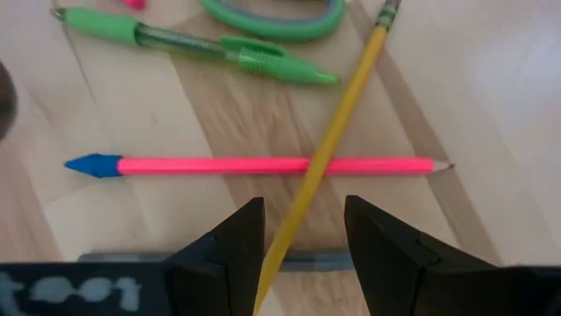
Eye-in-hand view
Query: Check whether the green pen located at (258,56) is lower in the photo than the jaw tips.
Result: no
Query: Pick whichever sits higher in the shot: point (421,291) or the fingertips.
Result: the fingertips
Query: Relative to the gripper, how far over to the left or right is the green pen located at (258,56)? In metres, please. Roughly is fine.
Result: left: 0.02
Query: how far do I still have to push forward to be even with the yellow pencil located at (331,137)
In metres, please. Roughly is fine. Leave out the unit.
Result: 0.03
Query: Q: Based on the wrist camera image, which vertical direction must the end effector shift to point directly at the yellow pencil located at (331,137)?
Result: up
